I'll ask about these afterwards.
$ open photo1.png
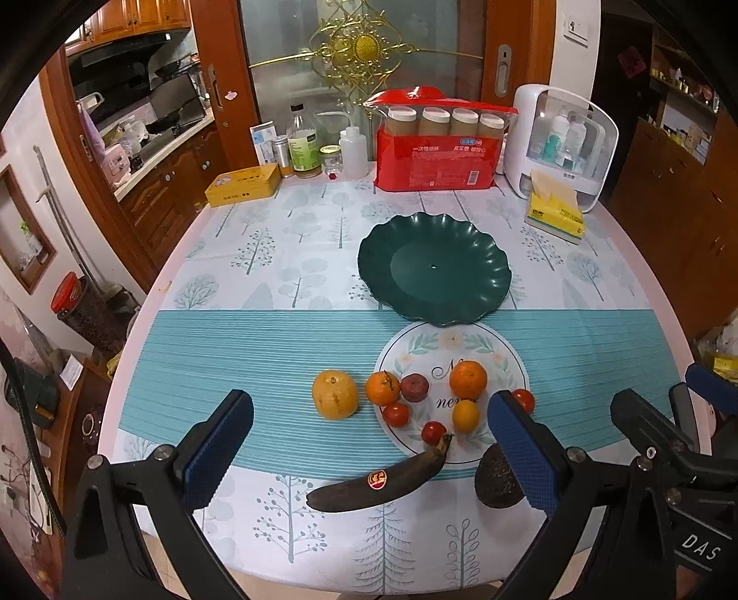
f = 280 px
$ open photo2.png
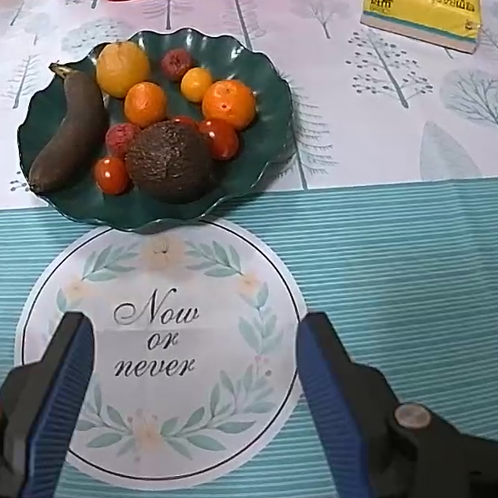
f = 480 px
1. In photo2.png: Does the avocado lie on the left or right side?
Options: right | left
left
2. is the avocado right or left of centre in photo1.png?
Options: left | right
right
